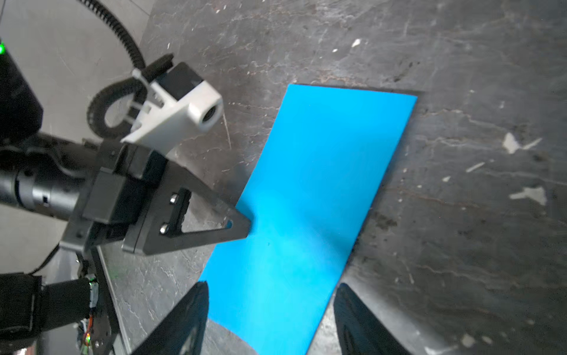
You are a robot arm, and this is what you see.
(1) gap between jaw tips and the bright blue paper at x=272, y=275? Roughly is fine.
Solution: Around 7 cm, I'd say.
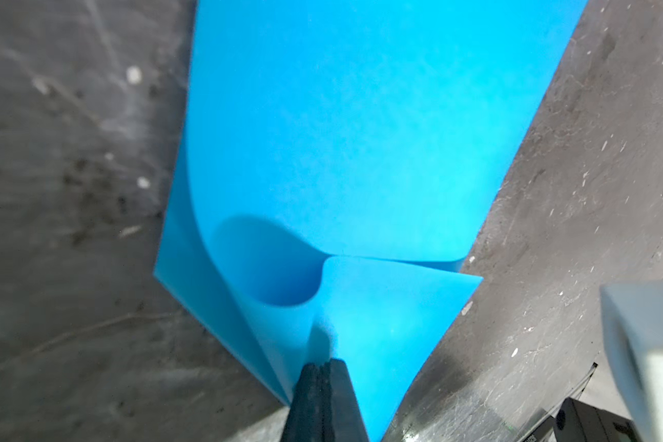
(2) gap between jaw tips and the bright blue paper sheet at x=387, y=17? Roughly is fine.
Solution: Around 9 cm, I'd say.
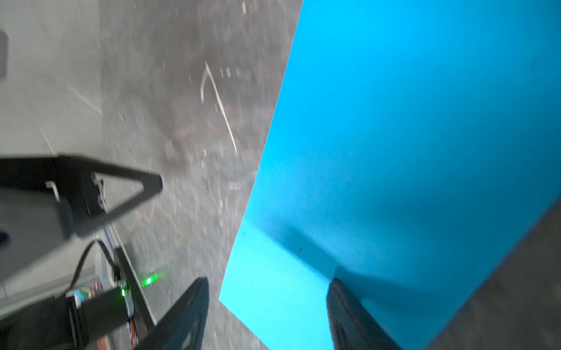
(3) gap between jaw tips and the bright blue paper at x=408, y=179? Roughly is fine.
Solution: Around 8 cm, I'd say.
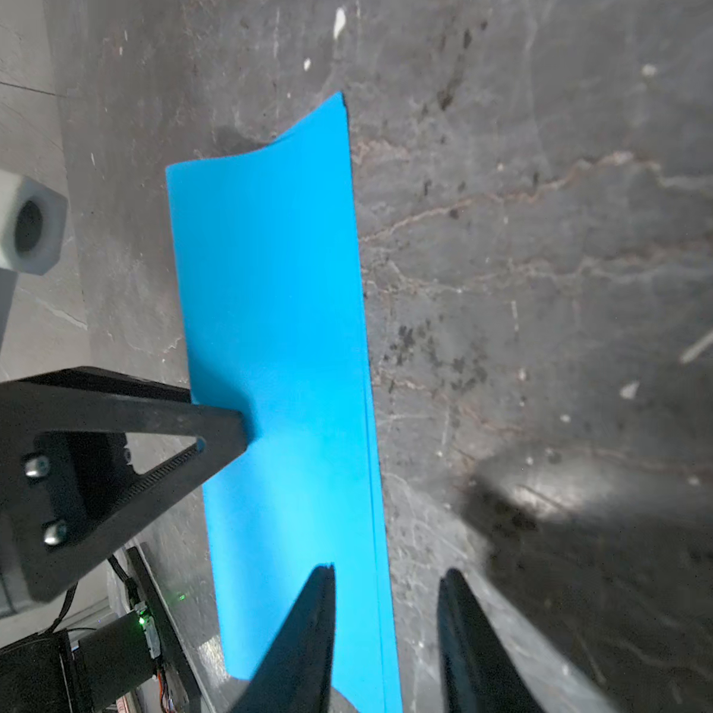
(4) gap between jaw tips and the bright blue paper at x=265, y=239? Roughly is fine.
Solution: Around 11 cm, I'd say.
